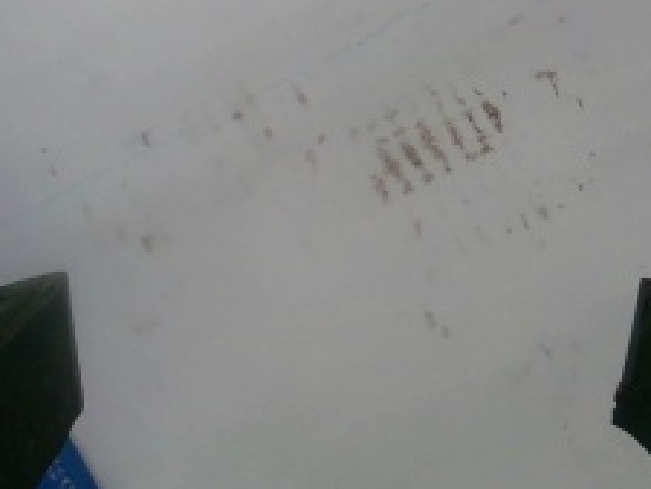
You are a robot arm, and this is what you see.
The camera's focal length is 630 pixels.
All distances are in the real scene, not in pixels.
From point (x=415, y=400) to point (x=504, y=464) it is 0.056 meters.
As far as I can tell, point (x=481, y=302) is 0.318 meters from the camera.
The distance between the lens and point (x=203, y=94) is 0.308 meters.
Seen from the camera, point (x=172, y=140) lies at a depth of 0.306 meters.
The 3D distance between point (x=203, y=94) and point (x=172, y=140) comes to 0.028 meters.
